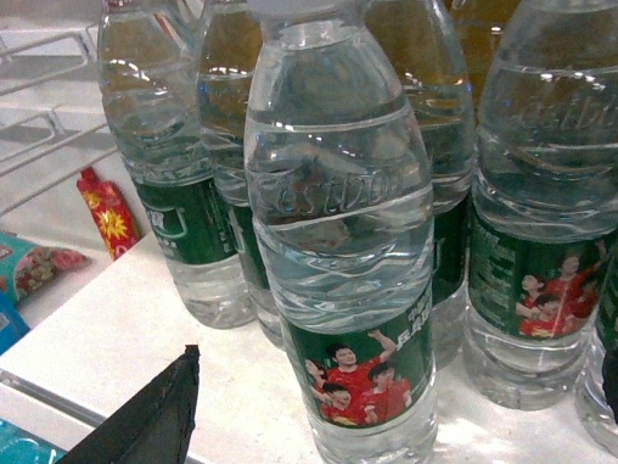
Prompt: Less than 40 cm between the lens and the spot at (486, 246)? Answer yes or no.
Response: yes

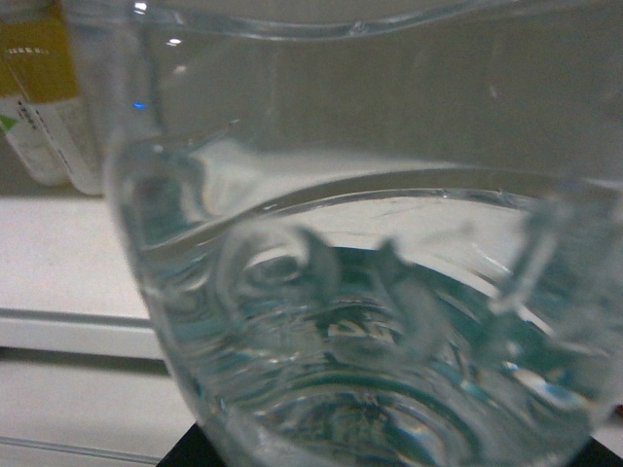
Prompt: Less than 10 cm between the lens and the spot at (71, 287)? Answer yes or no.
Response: no

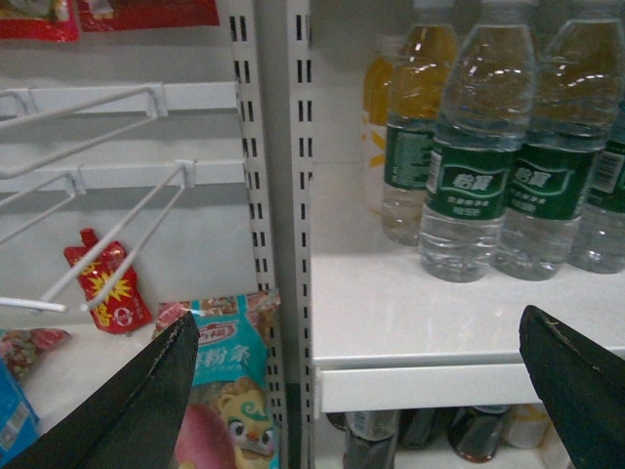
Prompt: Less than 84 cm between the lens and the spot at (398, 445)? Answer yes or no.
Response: yes

